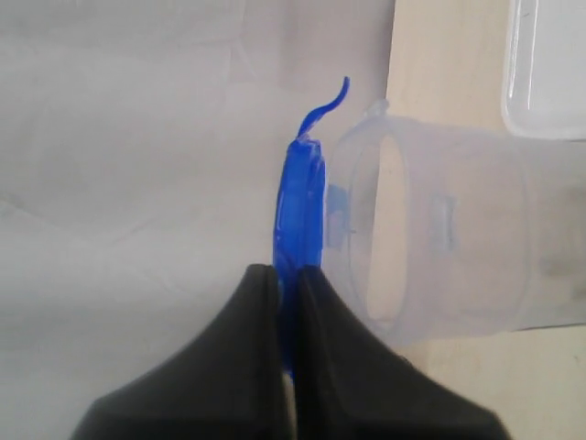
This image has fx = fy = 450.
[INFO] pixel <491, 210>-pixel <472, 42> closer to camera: pixel <491, 210>
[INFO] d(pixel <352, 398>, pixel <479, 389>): 0.35 metres
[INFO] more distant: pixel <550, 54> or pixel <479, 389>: pixel <479, 389>
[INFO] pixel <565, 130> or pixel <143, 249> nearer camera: pixel <565, 130>
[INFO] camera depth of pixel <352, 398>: 0.06 metres
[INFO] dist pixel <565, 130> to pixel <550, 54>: 0.05 metres
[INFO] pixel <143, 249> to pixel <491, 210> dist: 0.43 metres
